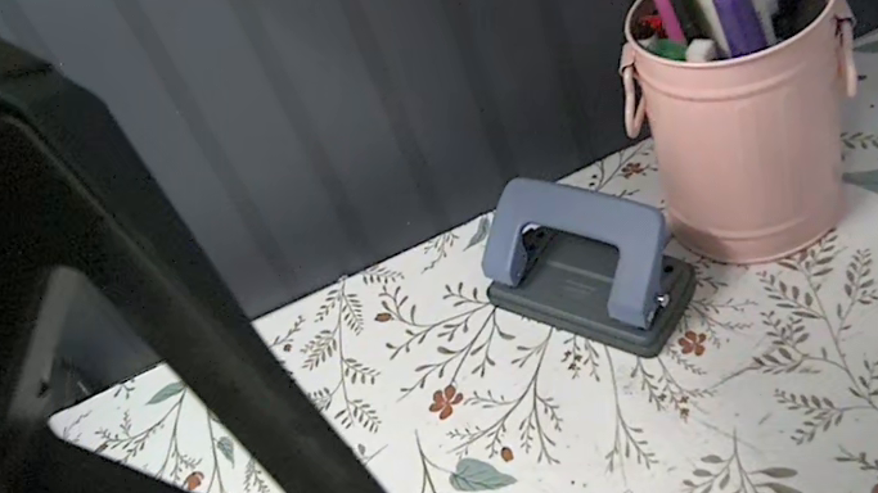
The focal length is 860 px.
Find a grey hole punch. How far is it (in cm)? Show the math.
Position in the image: (580, 271)
Edge pixels: (490, 227), (690, 296)
Size in the image = sqrt((690 - 490)^2 + (296 - 227)^2) = 212 px
True size: about 11.0 cm
Distance from the camera = focal length * true size / size in the image = 860 * 11.0 / 212 = 44.6 cm
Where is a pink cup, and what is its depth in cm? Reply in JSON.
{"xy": [743, 116], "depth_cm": 38.7}
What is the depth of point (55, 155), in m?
0.098
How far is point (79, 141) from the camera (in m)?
0.101
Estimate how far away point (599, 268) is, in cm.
45.1
